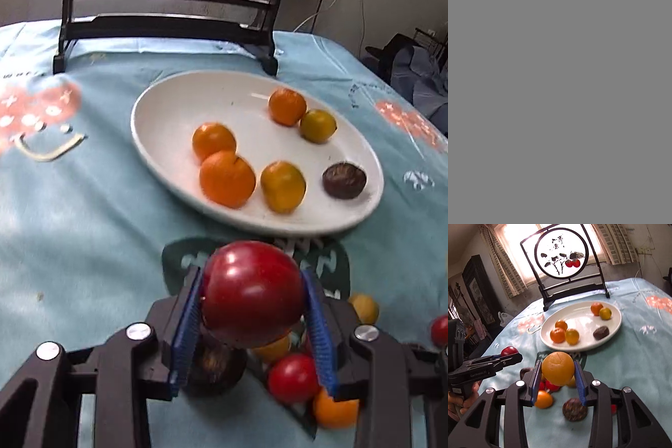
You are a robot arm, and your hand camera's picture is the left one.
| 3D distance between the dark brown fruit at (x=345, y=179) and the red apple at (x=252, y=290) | 215 mm. |
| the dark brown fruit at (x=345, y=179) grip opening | 43 mm. |
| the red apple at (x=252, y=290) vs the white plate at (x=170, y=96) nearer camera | The red apple. |
